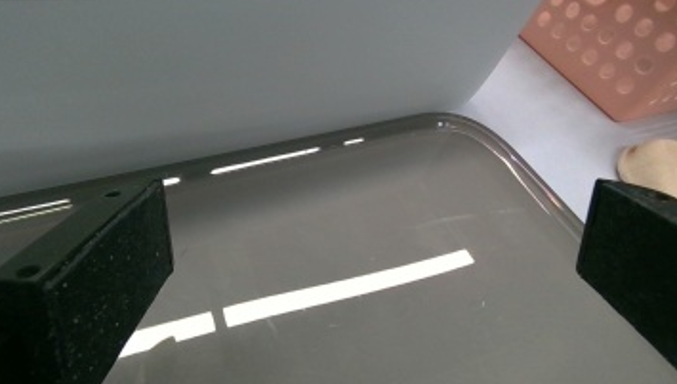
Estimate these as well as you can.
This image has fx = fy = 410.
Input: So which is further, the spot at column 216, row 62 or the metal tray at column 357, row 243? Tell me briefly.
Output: The metal tray is farther.
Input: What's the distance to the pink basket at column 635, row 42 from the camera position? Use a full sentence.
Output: The pink basket at column 635, row 42 sits about 24.8 centimeters away.
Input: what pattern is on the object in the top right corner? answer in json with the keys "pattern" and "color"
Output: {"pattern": "rows of round holes or dots", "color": "pinkish orange"}
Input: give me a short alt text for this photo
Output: an open black gripper above a shiny grey tray on a pale surface.
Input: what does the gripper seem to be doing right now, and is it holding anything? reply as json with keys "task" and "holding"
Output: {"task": "hovering open over a surface, maybe about to pick or place something", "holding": null}
